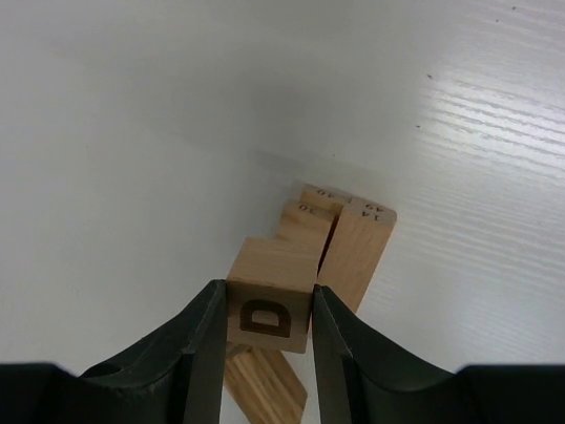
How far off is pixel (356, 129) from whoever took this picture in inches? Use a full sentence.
The estimated depth of pixel (356, 129) from the camera is 8.1 inches.
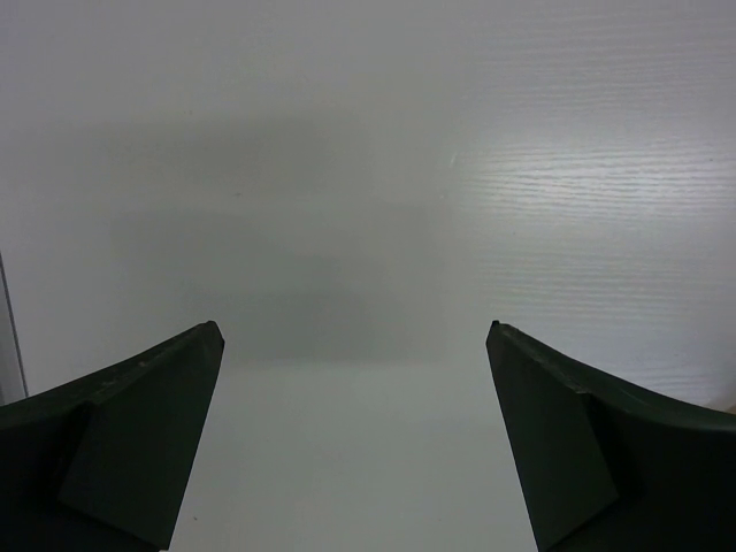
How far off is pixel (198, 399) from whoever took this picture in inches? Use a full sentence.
The estimated depth of pixel (198, 399) from the camera is 5.0 inches.
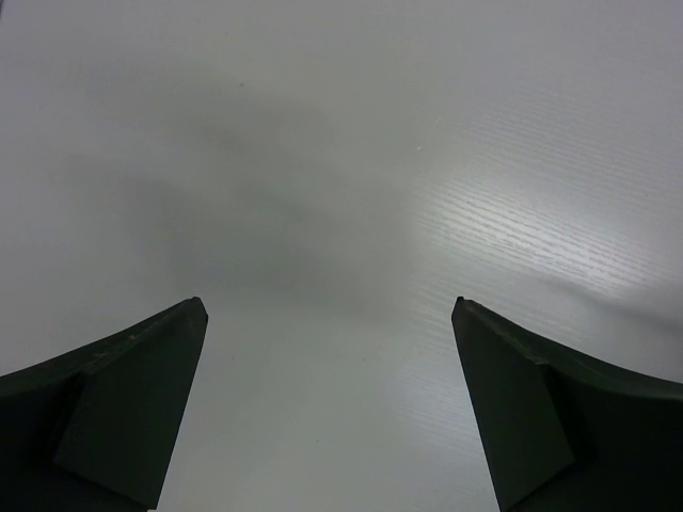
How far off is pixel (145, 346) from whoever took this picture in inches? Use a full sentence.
The estimated depth of pixel (145, 346) from the camera is 4.1 inches.
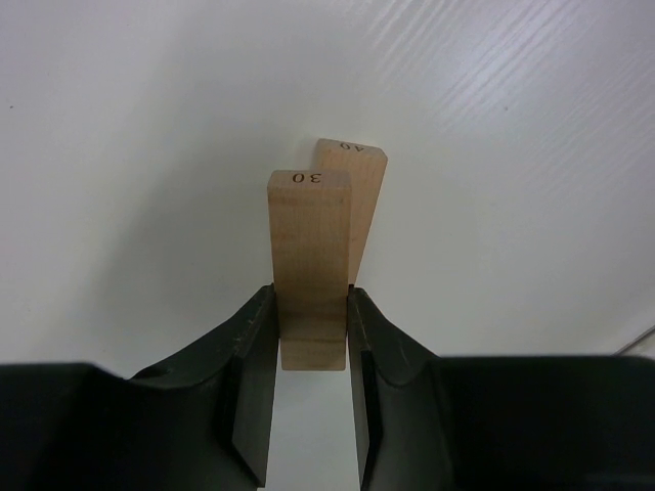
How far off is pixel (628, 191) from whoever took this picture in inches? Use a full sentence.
The estimated depth of pixel (628, 191) from the camera is 7.0 inches.
